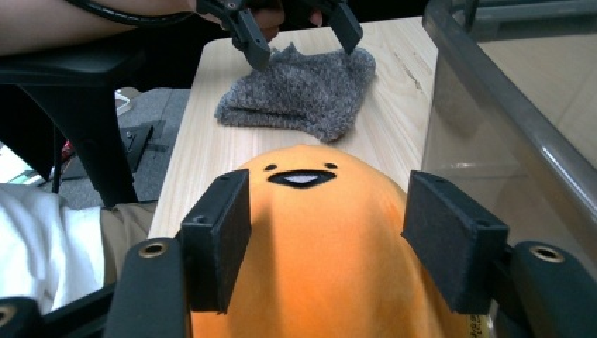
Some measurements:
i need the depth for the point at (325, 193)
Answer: 9.7 cm
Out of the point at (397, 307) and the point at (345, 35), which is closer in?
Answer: the point at (397, 307)
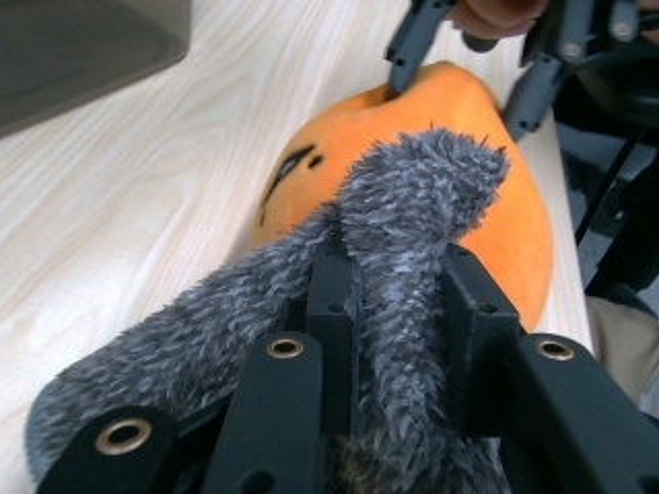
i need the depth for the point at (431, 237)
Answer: 9.6 cm
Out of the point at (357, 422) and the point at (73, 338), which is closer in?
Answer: the point at (357, 422)
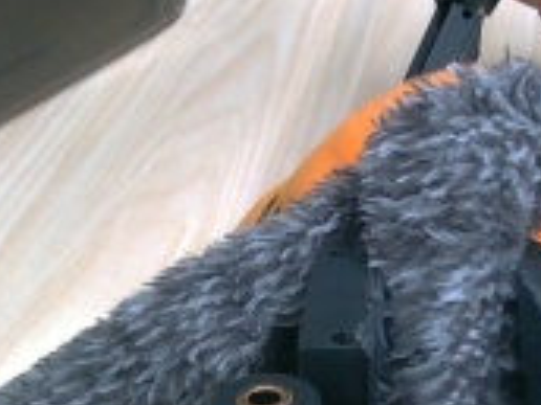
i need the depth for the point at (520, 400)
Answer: 8.3 cm
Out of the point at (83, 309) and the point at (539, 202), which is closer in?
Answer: the point at (539, 202)
